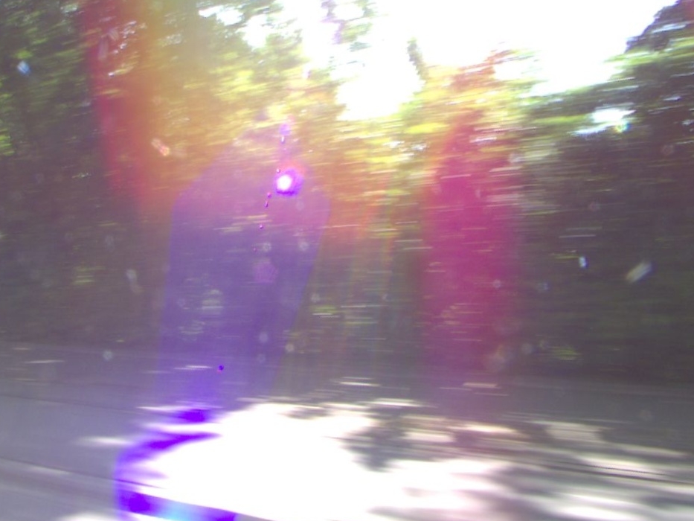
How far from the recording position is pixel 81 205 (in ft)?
41.2

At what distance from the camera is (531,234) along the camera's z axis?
32.1 feet

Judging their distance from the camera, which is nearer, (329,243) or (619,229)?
(619,229)

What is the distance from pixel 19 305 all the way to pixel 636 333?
10655mm

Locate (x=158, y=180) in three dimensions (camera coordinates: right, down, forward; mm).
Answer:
(-2984, -1217, 11289)

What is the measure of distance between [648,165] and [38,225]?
10.1 m

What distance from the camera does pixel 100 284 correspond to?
12.6 meters

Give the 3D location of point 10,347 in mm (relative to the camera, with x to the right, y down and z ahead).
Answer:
(-6540, 1632, 13415)

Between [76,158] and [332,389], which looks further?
[76,158]

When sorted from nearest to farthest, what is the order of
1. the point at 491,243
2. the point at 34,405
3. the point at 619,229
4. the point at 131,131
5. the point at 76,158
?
the point at 34,405 < the point at 619,229 < the point at 491,243 < the point at 131,131 < the point at 76,158

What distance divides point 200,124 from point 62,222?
3.13 metres

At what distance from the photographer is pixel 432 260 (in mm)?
10335

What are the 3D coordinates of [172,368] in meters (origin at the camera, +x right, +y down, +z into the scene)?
(-2.69, 1.60, 10.95)

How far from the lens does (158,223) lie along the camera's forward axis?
1189 cm

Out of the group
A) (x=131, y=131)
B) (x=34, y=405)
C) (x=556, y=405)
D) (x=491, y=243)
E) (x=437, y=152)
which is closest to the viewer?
(x=34, y=405)

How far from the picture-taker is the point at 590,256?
9379 mm

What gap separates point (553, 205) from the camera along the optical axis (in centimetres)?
975

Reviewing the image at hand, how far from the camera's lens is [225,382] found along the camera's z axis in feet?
31.9

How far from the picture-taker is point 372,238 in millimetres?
12782

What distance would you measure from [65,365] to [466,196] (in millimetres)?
6615

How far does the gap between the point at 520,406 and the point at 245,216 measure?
5672 mm

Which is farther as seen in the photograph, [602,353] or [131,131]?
[131,131]

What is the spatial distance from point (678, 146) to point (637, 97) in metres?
1.01
